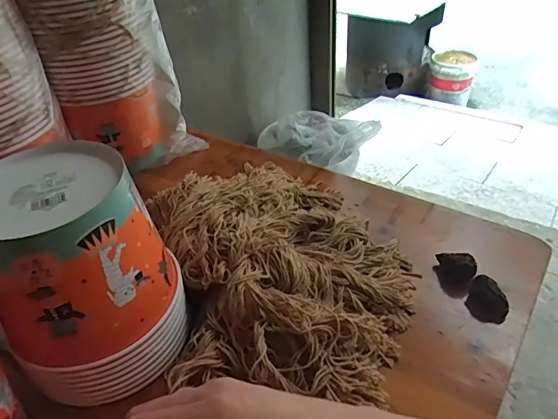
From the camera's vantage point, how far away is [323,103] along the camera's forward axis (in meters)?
1.624

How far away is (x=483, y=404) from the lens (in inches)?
15.59

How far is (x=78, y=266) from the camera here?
1.115ft

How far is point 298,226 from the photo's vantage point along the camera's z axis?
52.0 centimetres

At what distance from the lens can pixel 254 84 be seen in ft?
4.478

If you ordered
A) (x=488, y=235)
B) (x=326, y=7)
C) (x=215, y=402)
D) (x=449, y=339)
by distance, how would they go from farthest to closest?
1. (x=326, y=7)
2. (x=488, y=235)
3. (x=449, y=339)
4. (x=215, y=402)

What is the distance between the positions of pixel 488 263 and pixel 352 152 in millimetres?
813

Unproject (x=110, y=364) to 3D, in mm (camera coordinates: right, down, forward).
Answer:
(-144, 132, 393)

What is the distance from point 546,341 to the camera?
116.8 centimetres

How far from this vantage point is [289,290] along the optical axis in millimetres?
449

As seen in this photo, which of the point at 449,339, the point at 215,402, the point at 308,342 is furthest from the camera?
the point at 449,339

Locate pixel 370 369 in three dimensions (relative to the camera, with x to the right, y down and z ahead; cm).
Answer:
(8.2, 14.4, 41.1)

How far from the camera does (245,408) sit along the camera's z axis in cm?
22.5

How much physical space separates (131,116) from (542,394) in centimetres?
108.1

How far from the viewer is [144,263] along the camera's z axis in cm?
39.0

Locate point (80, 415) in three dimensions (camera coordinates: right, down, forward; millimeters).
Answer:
(-177, 184, 409)

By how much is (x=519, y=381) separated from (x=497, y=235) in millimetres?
773

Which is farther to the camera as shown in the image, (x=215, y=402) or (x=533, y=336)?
(x=533, y=336)

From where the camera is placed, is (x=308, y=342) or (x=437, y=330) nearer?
(x=308, y=342)

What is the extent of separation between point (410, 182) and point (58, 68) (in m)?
1.574

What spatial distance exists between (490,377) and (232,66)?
41.44 inches

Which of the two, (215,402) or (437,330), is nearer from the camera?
(215,402)

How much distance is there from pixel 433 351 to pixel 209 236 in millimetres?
250
